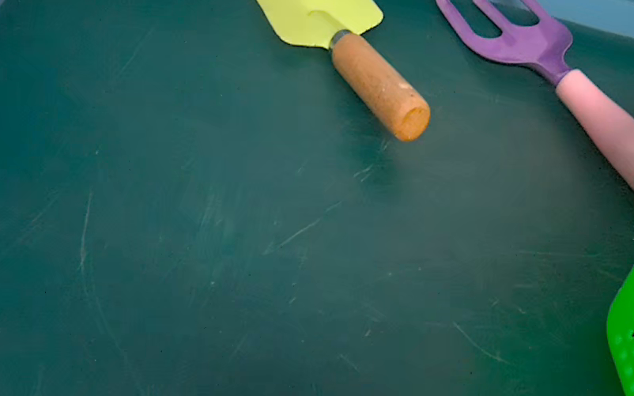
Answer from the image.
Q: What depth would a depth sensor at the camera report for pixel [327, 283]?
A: Looks like 25.5 cm.
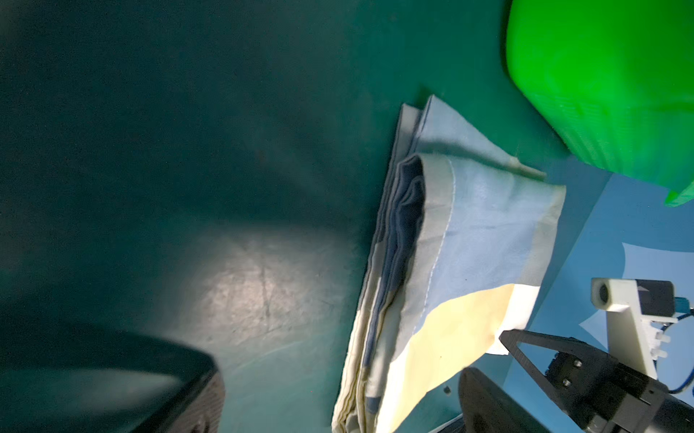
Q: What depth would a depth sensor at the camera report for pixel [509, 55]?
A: Looks like 13.2 cm.
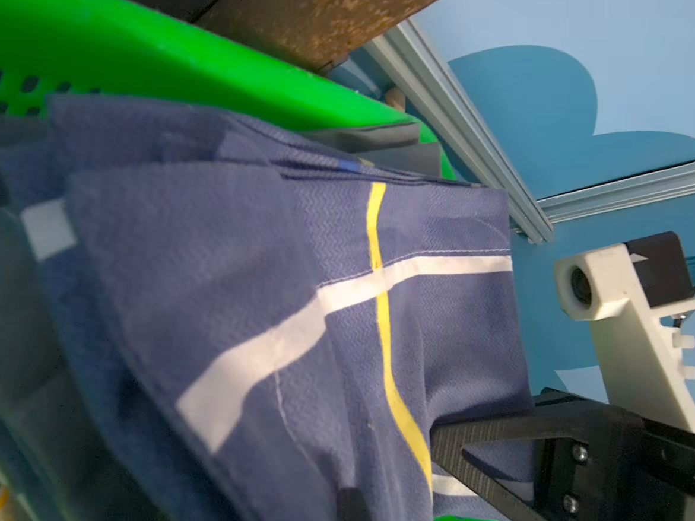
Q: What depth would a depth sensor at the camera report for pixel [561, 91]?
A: Looks like 46.1 cm.
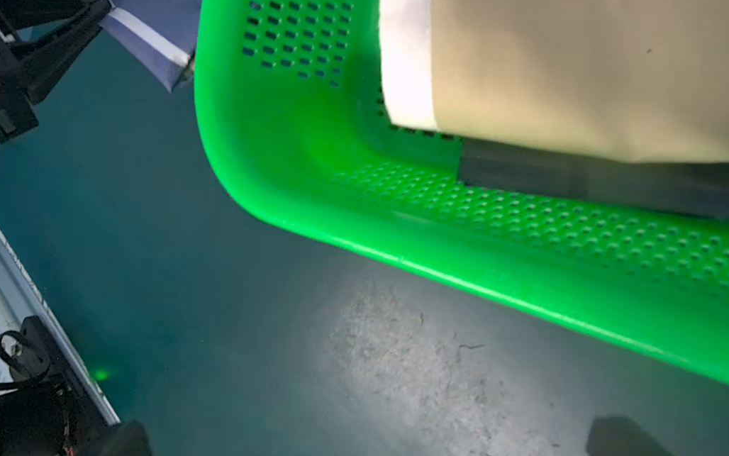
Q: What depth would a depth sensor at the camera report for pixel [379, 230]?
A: Looks like 18.3 cm.
